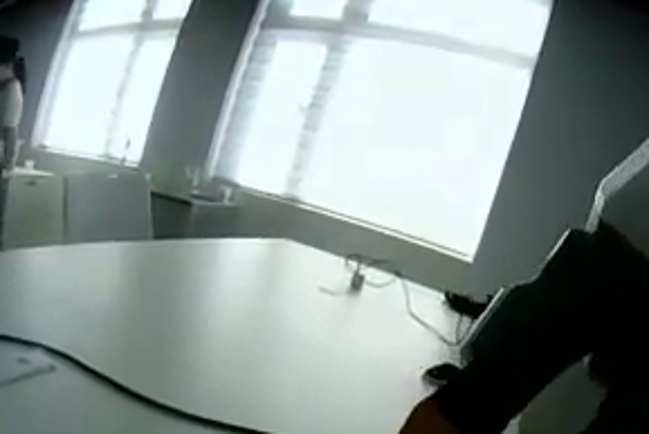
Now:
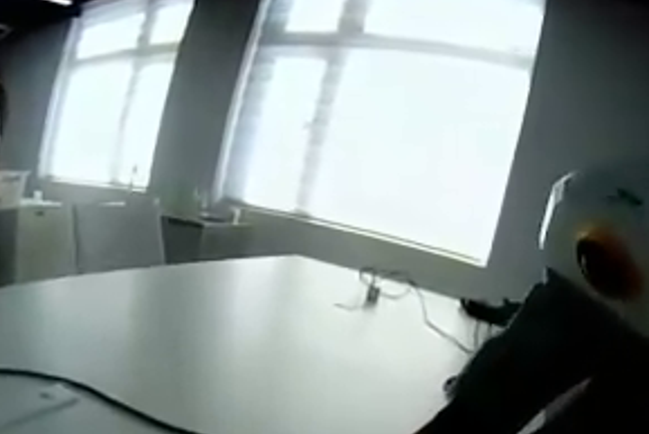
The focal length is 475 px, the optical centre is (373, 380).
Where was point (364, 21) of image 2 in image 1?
[369, 10]
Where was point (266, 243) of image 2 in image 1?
[254, 225]
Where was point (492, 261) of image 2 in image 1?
[479, 257]
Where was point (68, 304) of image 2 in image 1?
[53, 273]
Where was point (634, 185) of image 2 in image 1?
moved
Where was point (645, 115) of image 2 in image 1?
[643, 124]
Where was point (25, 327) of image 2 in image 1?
[9, 292]
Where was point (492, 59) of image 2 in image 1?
[494, 57]
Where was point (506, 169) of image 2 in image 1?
[500, 167]
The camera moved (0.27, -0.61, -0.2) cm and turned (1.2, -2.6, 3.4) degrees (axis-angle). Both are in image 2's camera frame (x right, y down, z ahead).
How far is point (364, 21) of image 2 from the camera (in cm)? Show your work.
In image 1: (369, 10)
Lens distortion: too large to triangulate
Depth ≈ 219.2 cm
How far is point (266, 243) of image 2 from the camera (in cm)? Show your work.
In image 1: (254, 225)
Lens distortion: too large to triangulate
Depth ≈ 271.7 cm
